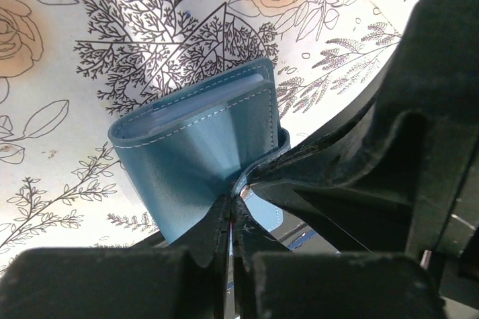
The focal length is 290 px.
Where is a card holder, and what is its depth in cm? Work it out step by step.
Pixel: (193, 140)
Edges: (134, 186), (277, 109)
Span in pixels = √((277 − 134)² + (186 − 109)²) = 162 px
True span ≈ 7.1 cm
Distance from the camera = focal length × true span / span in pixels = 290 × 7.1 / 162 = 12.7 cm
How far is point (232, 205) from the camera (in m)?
0.13
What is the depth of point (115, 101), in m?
0.12
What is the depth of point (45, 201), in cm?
12.4
